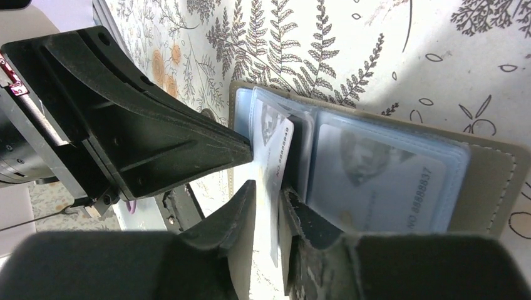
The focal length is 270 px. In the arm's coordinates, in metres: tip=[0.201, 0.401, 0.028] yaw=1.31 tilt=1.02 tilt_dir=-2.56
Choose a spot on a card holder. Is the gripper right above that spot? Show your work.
Card holder: at (498, 159)
Going straight down, the gripper lands at: (271, 184)
Gap right in the image ≈ 0.092 m
Gap up in the image ≈ 0.032 m
Image right, in the arm's axes = (cos(yaw), sin(yaw)) = (cos(1.31), sin(1.31)) = (0.258, 0.966)
Image up, in the arm's axes = (-sin(yaw), cos(yaw)) = (-0.966, 0.258)
Move = gap right × image right + gap up × image up = 0.092 × (0.258, 0.966) + 0.032 × (-0.966, 0.258) = (-0.007, 0.097) m
Goal = tip + move = (0.201, 0.401) + (-0.007, 0.097) = (0.194, 0.498) m
Distance to move = √((-0.007)² + 0.097²) = 0.097 m
Lined up (within 0.02 m)? 0.097 ≥ 0.02, so no
